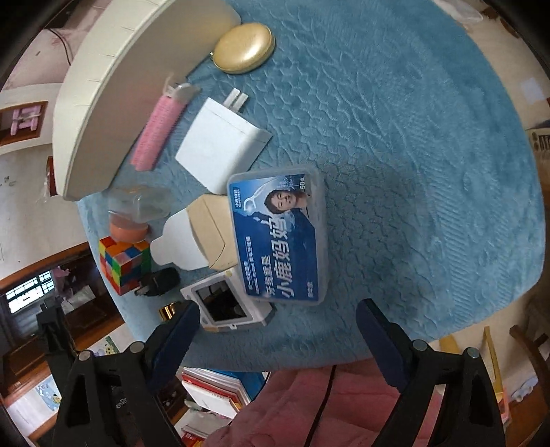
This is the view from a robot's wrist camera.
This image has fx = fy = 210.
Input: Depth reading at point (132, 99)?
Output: 141 mm.
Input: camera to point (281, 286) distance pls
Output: 140 mm.
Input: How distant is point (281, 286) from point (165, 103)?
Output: 192 mm.
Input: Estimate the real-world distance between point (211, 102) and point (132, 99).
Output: 113 mm.
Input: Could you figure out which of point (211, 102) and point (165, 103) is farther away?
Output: Point (165, 103).
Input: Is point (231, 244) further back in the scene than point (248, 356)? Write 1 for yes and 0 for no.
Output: 0
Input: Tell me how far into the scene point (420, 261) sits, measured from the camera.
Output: 130 mm.
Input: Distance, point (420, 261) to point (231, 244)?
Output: 142 mm.
